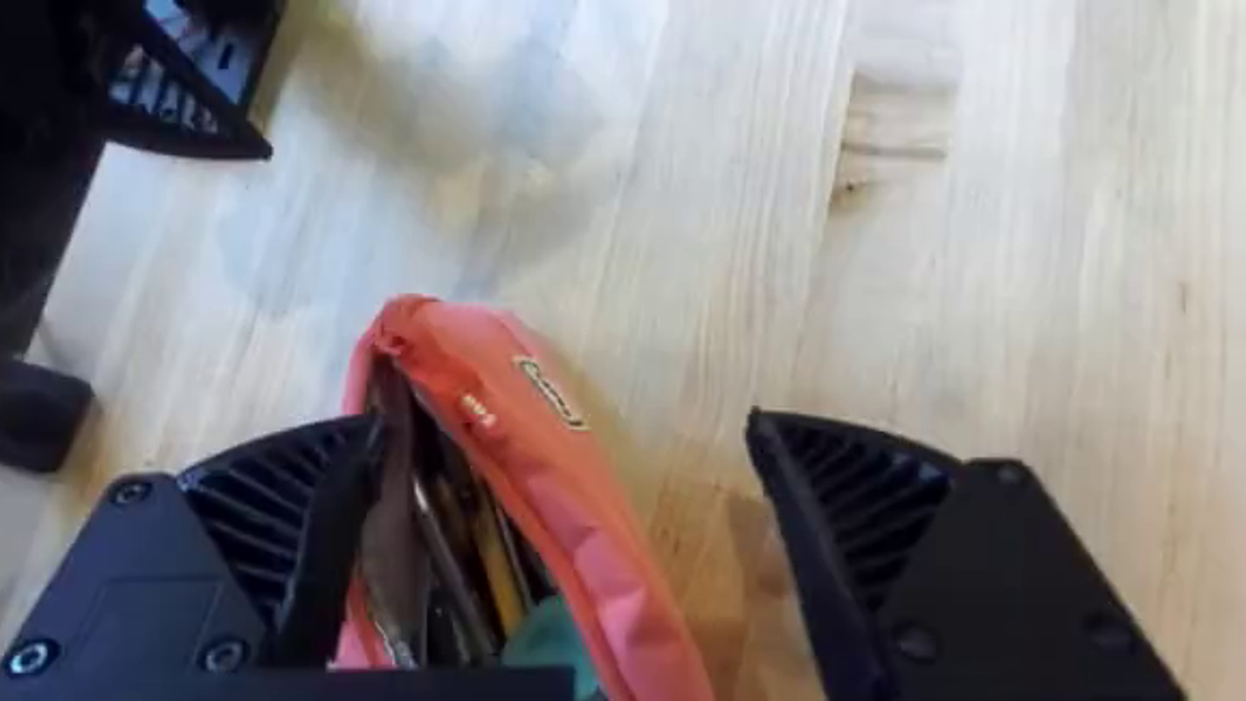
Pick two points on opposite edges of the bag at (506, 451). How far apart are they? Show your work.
Real span ≈ 16.9 cm
Edges: (384, 306), (712, 698)
Span in the image = √((712 - 384)² + (698 - 306)²) = 511 px
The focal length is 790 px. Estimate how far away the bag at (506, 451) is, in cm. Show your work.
Distance = focal length · real span / span in the image = 790 · 16.9 / 511 = 26.1 cm
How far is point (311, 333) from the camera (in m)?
0.369
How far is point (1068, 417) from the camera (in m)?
0.318
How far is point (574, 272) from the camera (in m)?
0.359
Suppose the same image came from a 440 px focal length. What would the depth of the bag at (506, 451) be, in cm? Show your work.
Distance = focal length · real span / span in the image = 440 · 16.9 / 511 = 14.6 cm
